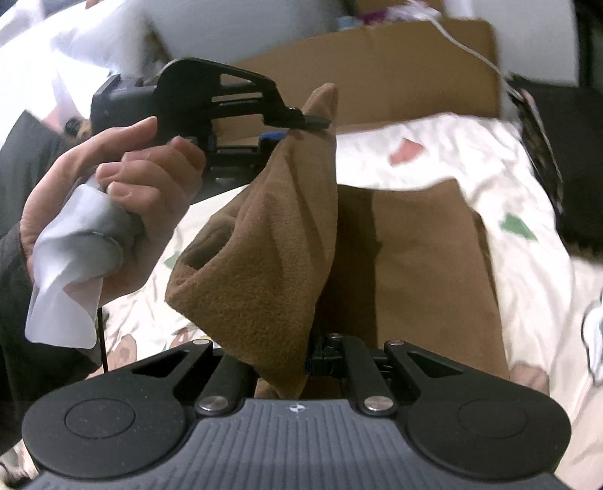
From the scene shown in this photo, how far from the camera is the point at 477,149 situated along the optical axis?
0.349 metres

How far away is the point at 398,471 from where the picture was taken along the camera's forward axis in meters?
0.036

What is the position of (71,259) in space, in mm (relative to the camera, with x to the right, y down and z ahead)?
(-99, 1, 93)

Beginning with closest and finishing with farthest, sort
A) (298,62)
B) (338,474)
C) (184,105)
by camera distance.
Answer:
(338,474)
(184,105)
(298,62)

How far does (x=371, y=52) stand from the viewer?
0.418m

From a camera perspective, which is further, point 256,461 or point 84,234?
point 84,234

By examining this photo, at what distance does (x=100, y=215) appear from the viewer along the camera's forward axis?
0.105m

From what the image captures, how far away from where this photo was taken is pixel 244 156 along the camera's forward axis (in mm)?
199

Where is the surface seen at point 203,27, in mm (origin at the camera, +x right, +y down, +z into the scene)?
(-241, -580, 503)

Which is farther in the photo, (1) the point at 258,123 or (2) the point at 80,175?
(1) the point at 258,123

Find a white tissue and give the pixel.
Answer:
[72,279]

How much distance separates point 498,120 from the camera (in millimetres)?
383

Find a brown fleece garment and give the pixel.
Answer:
(264, 245)

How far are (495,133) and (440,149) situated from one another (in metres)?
0.118

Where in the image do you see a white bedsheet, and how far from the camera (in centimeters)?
(471, 162), 34.2 centimeters

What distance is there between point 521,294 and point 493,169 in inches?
7.71

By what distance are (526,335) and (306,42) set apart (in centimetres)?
61.5

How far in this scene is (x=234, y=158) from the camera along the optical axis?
0.197 meters

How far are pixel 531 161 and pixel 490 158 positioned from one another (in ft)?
0.226

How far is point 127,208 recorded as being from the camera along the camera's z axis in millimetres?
116
